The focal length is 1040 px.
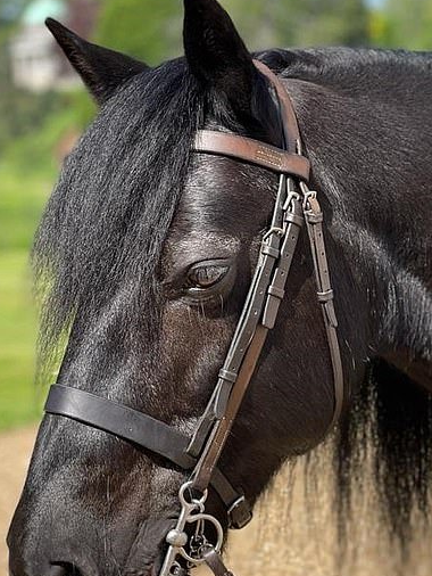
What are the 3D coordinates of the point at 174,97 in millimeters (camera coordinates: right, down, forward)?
(-84, -386, 2129)

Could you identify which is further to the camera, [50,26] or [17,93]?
[17,93]

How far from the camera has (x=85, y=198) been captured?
2.10 meters

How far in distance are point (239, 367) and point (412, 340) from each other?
43 cm

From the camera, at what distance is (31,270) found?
231 cm

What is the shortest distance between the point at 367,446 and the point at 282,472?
29 centimetres

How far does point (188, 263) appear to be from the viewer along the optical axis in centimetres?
201

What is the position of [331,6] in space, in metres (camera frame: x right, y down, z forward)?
(4.76, -11.60, 43.30)

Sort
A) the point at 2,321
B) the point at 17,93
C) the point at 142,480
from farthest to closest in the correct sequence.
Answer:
the point at 17,93, the point at 2,321, the point at 142,480

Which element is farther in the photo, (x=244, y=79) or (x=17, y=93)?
(x=17, y=93)

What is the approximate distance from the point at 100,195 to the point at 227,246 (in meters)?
0.28

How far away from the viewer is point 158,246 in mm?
2009

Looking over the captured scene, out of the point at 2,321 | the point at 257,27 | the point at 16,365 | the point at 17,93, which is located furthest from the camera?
the point at 17,93

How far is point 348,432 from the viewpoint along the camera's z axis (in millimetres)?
2646

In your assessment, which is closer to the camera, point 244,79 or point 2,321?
point 244,79

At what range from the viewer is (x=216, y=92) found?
2.11 metres

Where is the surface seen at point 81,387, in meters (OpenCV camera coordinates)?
(-0.26, 0.19, 2.01)

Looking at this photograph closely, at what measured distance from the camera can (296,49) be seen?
92.6 inches

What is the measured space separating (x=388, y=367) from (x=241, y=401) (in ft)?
2.03

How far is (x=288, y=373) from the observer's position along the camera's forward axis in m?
2.11

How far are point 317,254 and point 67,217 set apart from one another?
0.51 m

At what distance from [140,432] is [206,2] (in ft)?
2.67

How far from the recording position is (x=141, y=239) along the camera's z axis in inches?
79.6
